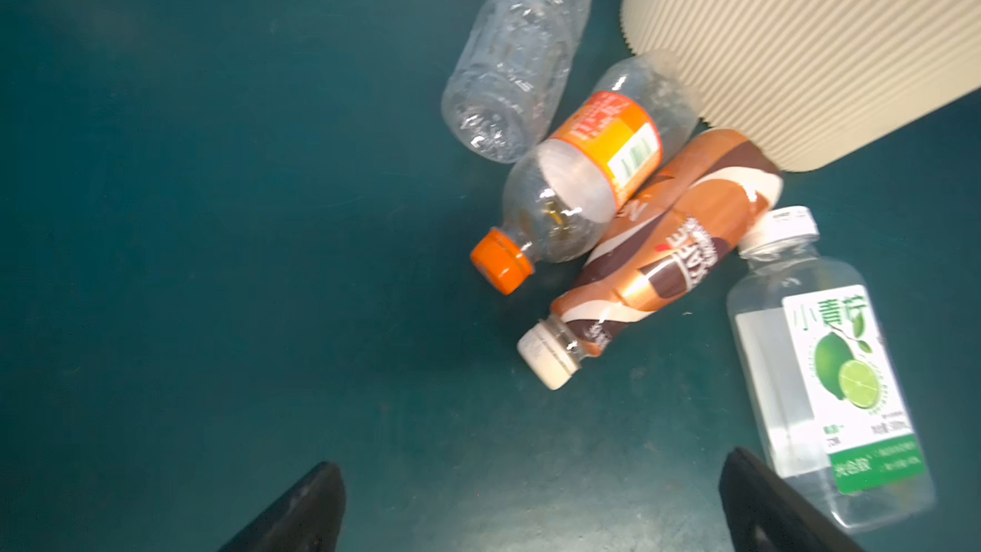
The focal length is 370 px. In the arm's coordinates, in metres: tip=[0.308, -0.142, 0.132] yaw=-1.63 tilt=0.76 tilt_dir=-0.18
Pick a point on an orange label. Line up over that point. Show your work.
Orange label: pixel (609, 129)
Going straight down, the gripper lands at: (497, 416)
Error right in the picture ≈ 0.052 m
Error up in the picture ≈ 0.134 m
Picture right, in the arm's axes = (cos(yaw), sin(yaw)) = (cos(-1.63), sin(-1.63)) = (-0.059, -0.998)
Picture up, in the arm's axes = (-sin(yaw), cos(yaw)) = (0.998, -0.059)
Move = error right * picture right + error up * picture up = 0.052 * (-0.059, -0.998) + 0.134 * (0.998, -0.059) = (0.131, -0.060) m
New position = tip + move = (0.308, -0.142) + (0.131, -0.060) = (0.439, -0.202) m
Length of the move = sqrt(0.131^2 + (-0.060)^2) = 0.144 m
Lined up before moving (within 0.02 m)? 0.144 >= 0.02, so no
